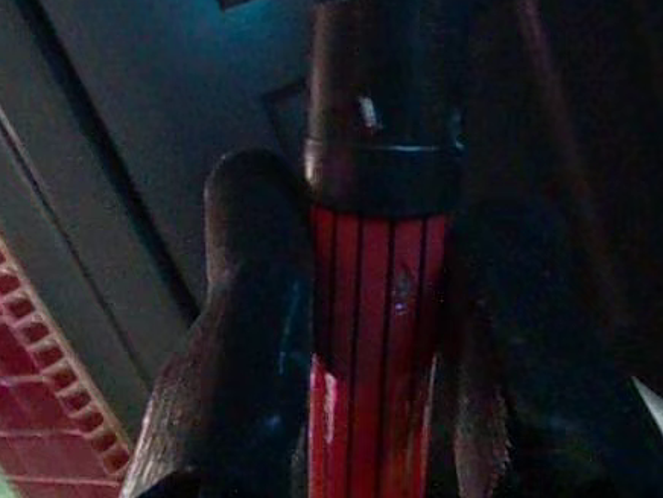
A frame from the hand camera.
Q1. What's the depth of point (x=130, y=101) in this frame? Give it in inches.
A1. Its depth is about 17.7 in.

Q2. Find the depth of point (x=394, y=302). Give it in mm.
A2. It's about 82 mm away.

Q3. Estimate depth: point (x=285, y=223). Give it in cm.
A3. 8.5 cm or so.

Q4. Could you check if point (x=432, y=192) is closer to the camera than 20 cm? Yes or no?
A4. Yes

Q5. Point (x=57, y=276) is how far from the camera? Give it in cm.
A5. 44.3 cm, roughly.

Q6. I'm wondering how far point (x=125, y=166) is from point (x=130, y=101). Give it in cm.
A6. 4.9 cm

